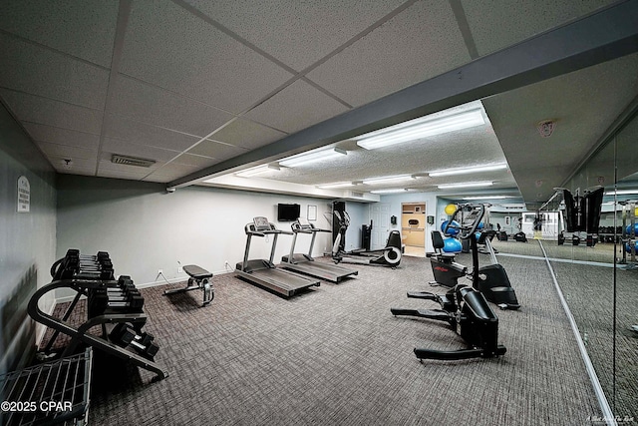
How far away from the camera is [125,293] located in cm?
243

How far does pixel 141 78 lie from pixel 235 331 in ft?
9.37

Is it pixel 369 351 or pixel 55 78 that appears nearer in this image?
pixel 55 78

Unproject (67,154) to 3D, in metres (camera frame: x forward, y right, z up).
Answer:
(2.64, -2.94, 0.69)

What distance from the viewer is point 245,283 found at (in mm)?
5059

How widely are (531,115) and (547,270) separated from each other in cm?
700

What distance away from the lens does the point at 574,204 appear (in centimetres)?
328

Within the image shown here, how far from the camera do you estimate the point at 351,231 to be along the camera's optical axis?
31.3 feet

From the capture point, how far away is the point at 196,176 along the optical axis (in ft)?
12.2

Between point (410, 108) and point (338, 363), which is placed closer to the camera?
point (410, 108)

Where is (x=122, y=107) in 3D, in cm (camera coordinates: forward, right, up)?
(154, -134, 72)

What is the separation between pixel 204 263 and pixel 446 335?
516 centimetres

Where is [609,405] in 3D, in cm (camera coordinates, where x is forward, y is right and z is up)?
(176, 227, -150)

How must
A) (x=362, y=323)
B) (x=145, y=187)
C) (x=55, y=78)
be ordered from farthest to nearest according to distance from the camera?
(x=145, y=187) > (x=362, y=323) > (x=55, y=78)

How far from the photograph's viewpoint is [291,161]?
3.85 metres

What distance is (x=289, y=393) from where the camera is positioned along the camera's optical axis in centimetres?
192

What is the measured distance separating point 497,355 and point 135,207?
6.29 meters

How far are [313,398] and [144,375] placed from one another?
5.37 feet

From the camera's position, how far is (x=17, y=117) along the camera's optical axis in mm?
1676

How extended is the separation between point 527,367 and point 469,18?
10.2 feet

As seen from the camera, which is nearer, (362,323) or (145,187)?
(362,323)

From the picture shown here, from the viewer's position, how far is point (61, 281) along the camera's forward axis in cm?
192

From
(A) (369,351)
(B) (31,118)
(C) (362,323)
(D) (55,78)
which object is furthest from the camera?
(C) (362,323)
